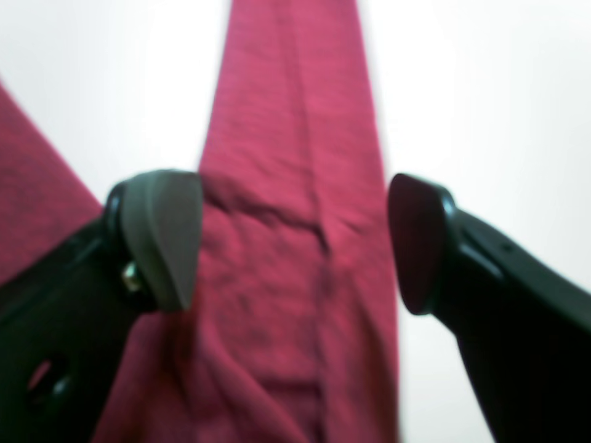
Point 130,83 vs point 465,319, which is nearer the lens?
Point 465,319.
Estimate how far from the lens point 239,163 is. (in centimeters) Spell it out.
Seventeen centimetres.
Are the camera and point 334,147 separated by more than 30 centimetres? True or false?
False.
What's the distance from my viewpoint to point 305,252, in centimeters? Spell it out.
Sixteen centimetres.
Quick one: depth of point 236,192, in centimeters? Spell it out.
Seventeen centimetres.
